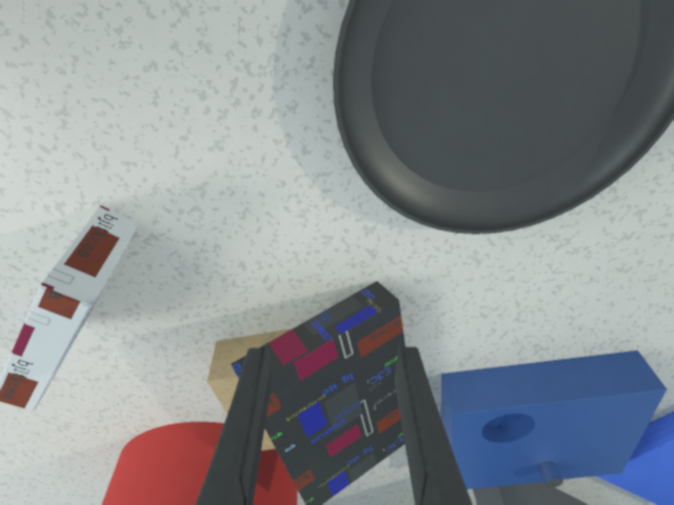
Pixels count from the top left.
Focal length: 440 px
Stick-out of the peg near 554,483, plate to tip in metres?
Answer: 0.012
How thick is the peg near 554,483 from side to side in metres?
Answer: 0.012
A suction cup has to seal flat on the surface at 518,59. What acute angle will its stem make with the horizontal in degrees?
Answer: 90
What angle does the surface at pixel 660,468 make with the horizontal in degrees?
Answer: 0
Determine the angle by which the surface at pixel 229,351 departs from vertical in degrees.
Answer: 0
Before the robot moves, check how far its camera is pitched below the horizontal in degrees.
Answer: 53
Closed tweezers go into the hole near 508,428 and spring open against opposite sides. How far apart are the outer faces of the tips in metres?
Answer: 0.033
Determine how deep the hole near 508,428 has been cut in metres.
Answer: 0.011
